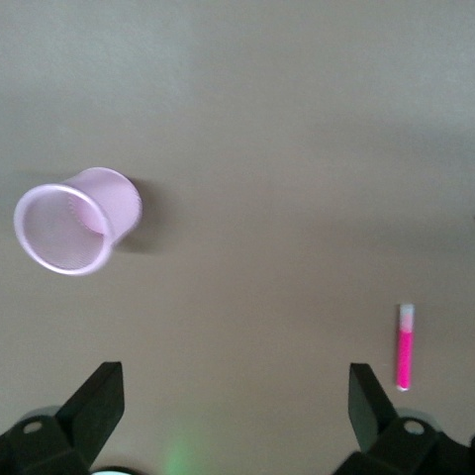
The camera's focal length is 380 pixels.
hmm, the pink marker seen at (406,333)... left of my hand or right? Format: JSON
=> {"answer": "right"}
